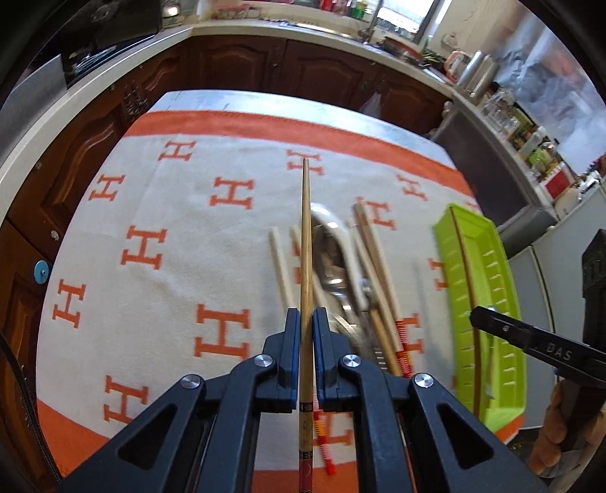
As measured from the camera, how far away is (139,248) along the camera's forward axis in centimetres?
19.0

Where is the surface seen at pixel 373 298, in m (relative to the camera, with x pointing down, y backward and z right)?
(0.038, -0.210, 0.068)

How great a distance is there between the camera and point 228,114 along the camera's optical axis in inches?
12.47

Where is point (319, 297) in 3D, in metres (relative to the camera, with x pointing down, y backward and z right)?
(0.036, -0.211, 0.016)

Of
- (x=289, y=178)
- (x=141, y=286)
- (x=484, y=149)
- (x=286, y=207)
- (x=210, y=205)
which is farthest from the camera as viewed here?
(x=484, y=149)

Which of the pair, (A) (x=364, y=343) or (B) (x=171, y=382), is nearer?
(B) (x=171, y=382)

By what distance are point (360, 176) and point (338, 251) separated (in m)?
0.150

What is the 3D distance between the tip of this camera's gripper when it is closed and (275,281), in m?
0.084

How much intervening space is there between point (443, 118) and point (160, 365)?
4.052ft

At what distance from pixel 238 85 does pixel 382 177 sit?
29.91 inches

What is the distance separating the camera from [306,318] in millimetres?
120

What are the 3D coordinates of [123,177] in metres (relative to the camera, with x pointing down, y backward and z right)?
(-0.102, -0.221, -0.228)

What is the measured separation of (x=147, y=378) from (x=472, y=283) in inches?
13.21

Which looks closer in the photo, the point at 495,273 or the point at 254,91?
the point at 495,273

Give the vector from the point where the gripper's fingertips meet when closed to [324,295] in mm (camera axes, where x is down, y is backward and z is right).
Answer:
(0, -83, 22)

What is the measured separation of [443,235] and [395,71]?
2.670 feet

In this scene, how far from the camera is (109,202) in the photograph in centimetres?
20.1

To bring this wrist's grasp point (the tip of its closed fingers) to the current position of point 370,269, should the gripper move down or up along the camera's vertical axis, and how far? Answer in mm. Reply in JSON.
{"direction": "up", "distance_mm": 22}

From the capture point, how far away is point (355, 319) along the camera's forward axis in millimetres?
208

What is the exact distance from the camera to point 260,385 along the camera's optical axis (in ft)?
0.235

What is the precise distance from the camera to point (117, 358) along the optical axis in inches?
5.51

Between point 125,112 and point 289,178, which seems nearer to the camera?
point 289,178

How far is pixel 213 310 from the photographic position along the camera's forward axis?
0.606ft

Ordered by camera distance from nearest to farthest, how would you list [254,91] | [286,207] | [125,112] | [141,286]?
[141,286] < [286,207] < [125,112] < [254,91]

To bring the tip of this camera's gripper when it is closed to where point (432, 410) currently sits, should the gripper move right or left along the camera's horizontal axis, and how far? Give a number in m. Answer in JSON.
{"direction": "right", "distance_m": 0.040}

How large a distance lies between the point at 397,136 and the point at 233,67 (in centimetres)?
67.5

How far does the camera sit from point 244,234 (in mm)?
225
